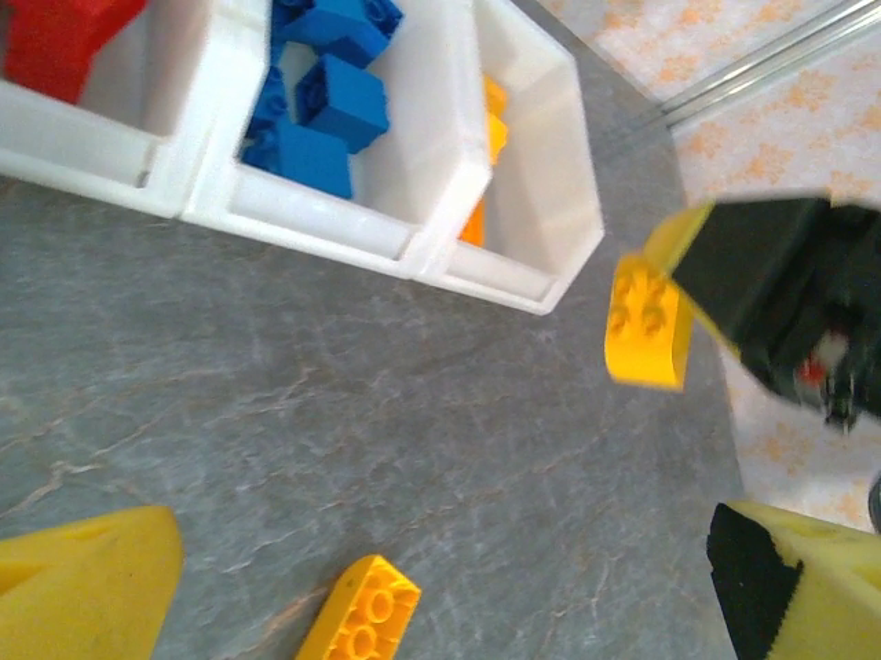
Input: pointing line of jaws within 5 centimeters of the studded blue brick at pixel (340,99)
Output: No
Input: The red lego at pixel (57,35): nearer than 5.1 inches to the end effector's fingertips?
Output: No
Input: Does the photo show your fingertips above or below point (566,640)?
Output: Above
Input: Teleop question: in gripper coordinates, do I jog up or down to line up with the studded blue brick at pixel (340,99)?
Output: up
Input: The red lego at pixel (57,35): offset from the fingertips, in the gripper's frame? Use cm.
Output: left by 12.8, then up by 8.3, then forward by 13.2
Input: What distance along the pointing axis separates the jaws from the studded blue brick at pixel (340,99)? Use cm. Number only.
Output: 23.1
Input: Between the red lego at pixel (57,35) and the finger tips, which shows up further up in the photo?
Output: The red lego at pixel (57,35)
